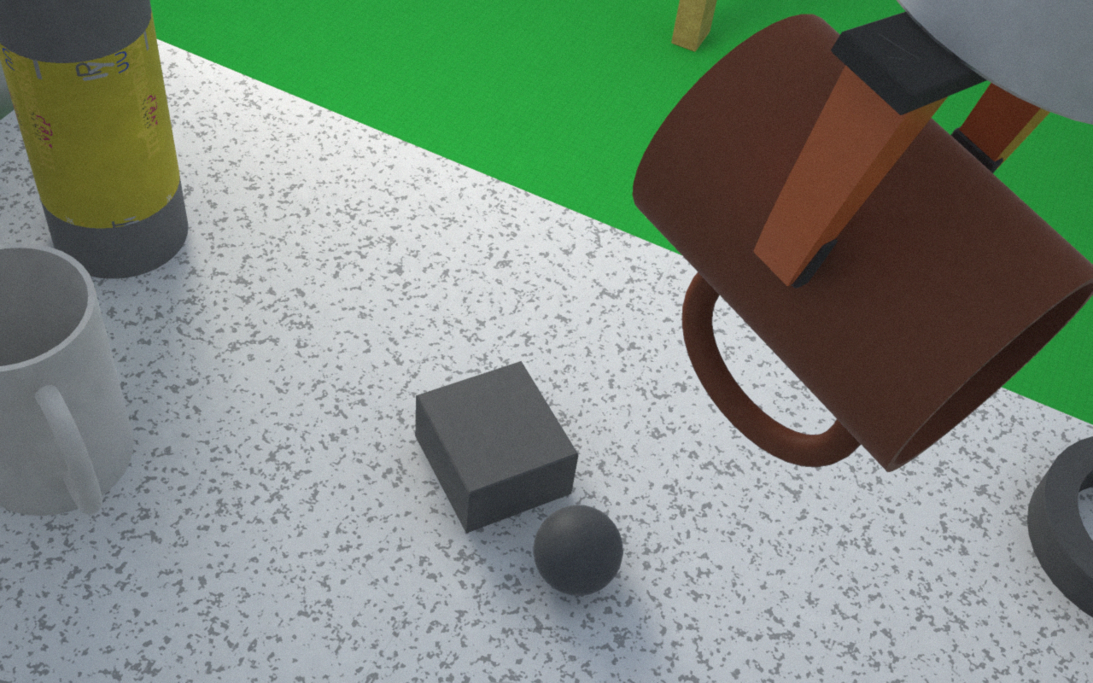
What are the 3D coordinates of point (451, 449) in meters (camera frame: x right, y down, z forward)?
(-0.046, 0.053, 0.623)

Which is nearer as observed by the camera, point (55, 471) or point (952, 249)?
point (952, 249)

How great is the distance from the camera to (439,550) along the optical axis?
0.628 meters

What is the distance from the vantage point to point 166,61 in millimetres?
851

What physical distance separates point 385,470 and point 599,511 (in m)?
0.119

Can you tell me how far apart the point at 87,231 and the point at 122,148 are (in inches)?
2.43

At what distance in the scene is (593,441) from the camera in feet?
2.227

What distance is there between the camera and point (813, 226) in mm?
308

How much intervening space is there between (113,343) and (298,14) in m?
1.335

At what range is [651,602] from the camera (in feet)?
2.032

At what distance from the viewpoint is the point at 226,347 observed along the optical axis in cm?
69.8

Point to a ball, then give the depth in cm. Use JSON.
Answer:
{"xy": [578, 550], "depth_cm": 58.9}

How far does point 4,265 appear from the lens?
1.936ft

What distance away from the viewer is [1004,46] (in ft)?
0.884

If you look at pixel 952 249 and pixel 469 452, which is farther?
pixel 469 452

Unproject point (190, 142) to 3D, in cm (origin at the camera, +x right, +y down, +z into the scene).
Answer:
(-22.3, -12.5, 80.2)

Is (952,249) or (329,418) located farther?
(329,418)

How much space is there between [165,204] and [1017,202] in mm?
502

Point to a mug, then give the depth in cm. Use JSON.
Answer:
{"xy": [56, 388], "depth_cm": 56.0}
